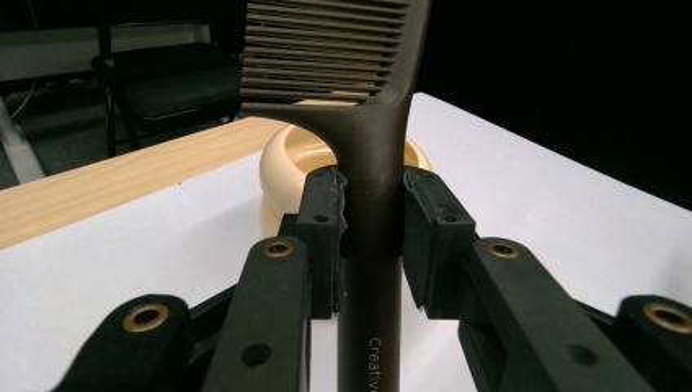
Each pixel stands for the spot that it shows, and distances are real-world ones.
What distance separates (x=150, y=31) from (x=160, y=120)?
69.7 centimetres

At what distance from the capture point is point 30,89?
145.2cm

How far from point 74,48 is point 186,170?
4.334 ft

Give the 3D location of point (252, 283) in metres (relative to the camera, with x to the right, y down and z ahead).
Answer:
(-0.017, 0.016, 0.063)

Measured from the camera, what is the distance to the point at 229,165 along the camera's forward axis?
33.8cm

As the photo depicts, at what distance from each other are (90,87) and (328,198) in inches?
82.21

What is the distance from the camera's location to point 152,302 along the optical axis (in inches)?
2.48

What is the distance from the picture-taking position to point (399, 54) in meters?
0.102

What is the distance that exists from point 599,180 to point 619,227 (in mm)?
94

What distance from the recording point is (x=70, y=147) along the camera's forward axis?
1353mm

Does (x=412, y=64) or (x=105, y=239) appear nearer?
(x=412, y=64)

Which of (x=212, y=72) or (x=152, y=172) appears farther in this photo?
(x=212, y=72)

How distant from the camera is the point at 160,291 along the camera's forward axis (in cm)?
22.4

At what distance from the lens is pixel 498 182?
391 millimetres

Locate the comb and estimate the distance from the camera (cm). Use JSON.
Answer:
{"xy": [371, 164], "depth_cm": 9.9}

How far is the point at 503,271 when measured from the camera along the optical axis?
0.066m

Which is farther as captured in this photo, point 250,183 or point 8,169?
point 8,169

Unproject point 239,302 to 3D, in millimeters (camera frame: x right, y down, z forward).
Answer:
(-18, 18, 59)
